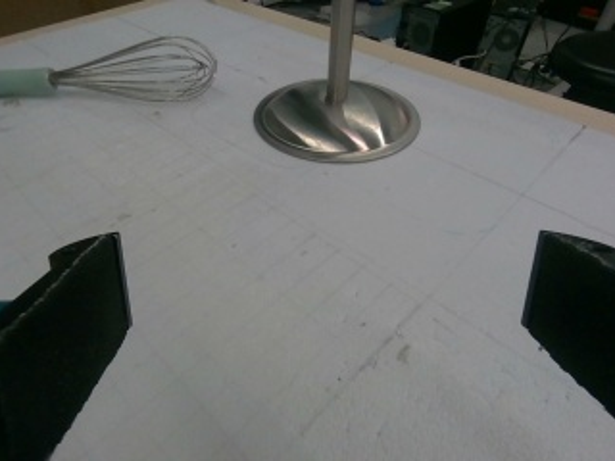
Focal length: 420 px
I'd like to know which is nearer the camera: the spot at pixel (298,120) or the spot at pixel (366,335).
=> the spot at pixel (366,335)
What is the depth value of the whisk at (79,73)?
=> 42.6 cm
Give me the depth of the spot at pixel (519,24).
=> 148.1 cm
From the camera's viewpoint, is the spot at pixel (312,64) closer in than the spot at pixel (66,196)?
=> no
How far is the spot at pixel (527,123) from where the picture was taken?
=> 37.4 cm
How far do you reckon the spot at pixel (527,123) is from the whisk at (79,73)?
=> 44.2 cm
What is the depth value of the spot at pixel (319,302)?
=> 23.3 cm
Estimate the true distance between the spot at pixel (312,64) and the spot at pixel (319,302).
=> 32.3 cm
